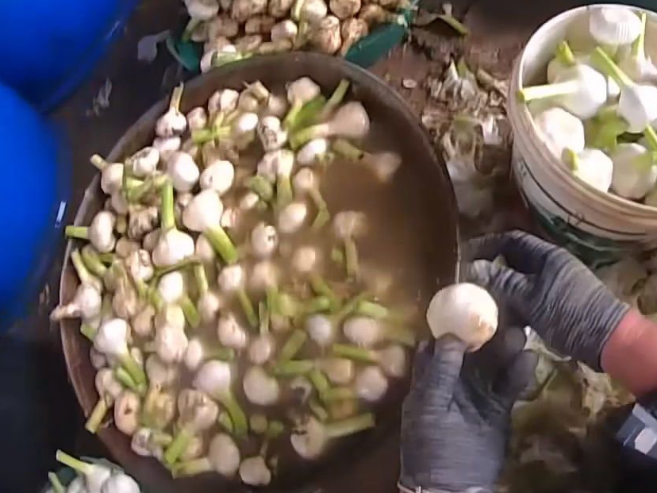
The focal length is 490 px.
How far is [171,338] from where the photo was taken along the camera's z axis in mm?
626

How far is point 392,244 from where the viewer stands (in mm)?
632

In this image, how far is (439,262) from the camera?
0.557 meters

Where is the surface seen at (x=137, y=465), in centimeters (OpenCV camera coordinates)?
(-30.5, 29.5, 63.6)

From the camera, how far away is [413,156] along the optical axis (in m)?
0.612

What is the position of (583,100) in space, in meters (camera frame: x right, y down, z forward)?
(0.245, -0.160, 0.437)

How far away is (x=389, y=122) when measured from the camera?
0.639 m

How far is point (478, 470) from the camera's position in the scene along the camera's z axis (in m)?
0.310

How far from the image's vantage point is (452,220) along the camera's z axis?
0.558m

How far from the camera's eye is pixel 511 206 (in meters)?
0.703

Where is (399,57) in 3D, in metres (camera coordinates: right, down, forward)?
(0.111, -0.362, 0.881)

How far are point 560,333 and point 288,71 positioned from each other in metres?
0.565

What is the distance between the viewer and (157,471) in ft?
2.084
